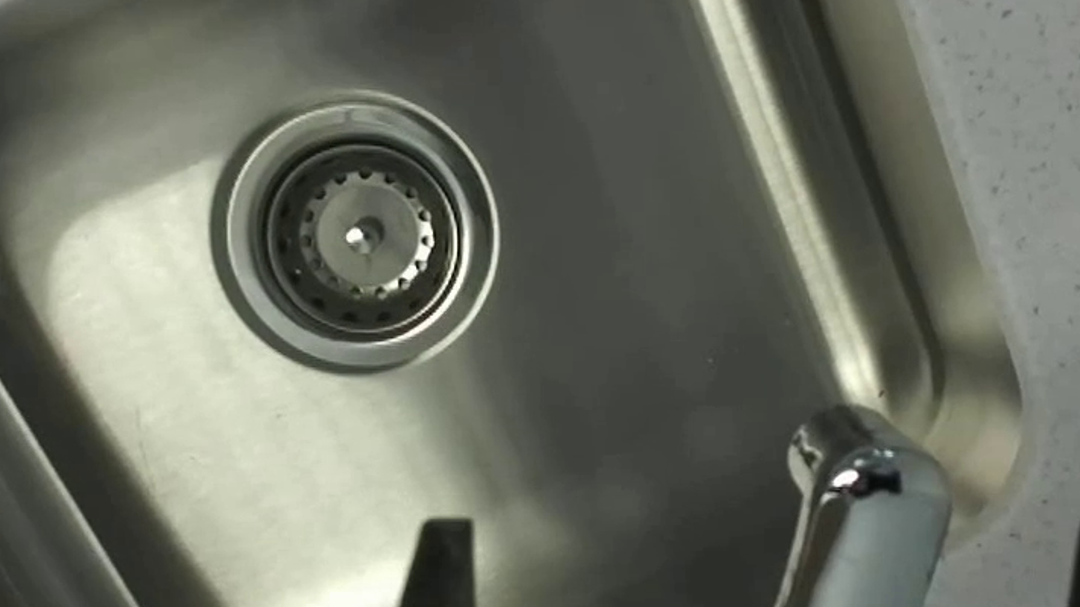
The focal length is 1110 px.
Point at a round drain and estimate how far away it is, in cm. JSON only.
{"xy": [356, 210], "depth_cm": 49.0}
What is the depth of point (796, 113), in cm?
44.7
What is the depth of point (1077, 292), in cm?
34.8
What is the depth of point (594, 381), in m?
0.502
